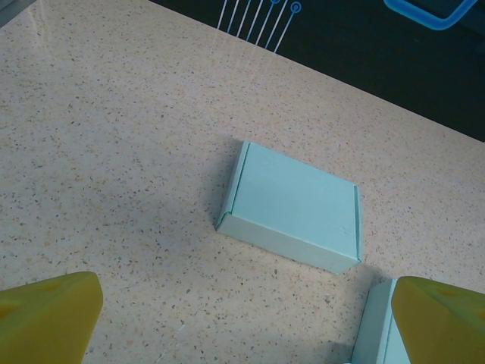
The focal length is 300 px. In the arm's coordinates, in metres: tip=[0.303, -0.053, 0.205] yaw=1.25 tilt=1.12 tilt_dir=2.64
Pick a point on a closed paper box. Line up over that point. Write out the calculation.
Closed paper box: pixel (292, 206)
Spot straight below the gripper: (163, 349)
Offset right in the image ≈ 0.106 m
Offset up in the image ≈ 0.134 m
Image right, in the arm's axes = (cos(yaw), sin(yaw)) = (cos(1.25), sin(1.25)) = (0.315, 0.949)
Image up, in the arm's axes = (-sin(yaw), cos(yaw)) = (-0.949, 0.315)
Move = offset right * image right + offset up * image up = 0.106 * (0.315, 0.949) + 0.134 * (-0.949, 0.315) = (-0.094, 0.143) m
Target = tip + move = (0.303, -0.053) + (-0.094, 0.143) = (0.209, 0.090) m
Distance to move = sqrt((-0.094)^2 + 0.143^2) = 0.171 m
Lined up already (within 0.02 m)? 0.171 >= 0.02, so no
